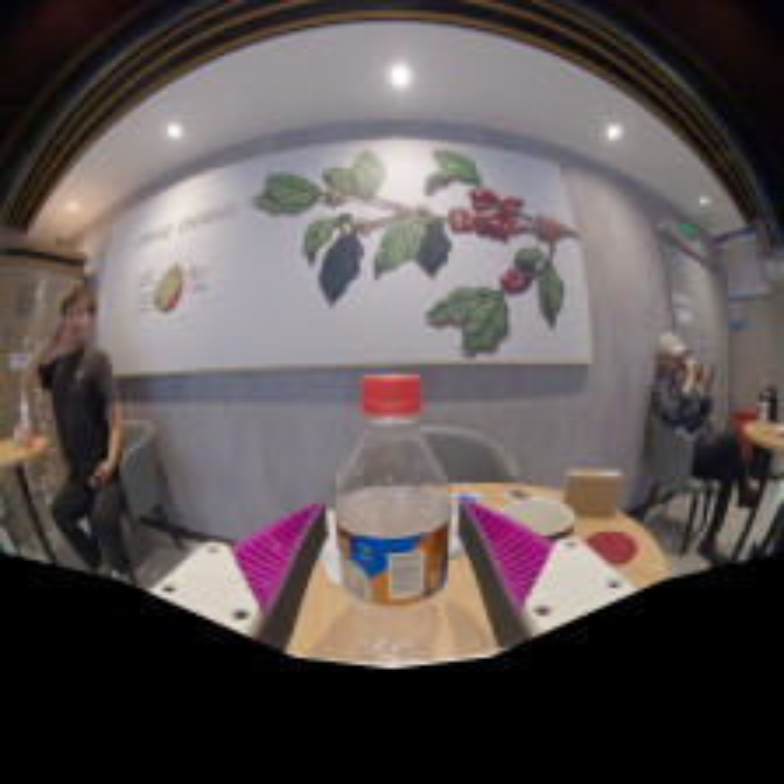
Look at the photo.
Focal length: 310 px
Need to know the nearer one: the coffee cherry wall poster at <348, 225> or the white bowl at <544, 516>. white bowl
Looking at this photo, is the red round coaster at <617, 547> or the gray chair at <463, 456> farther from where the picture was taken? gray chair
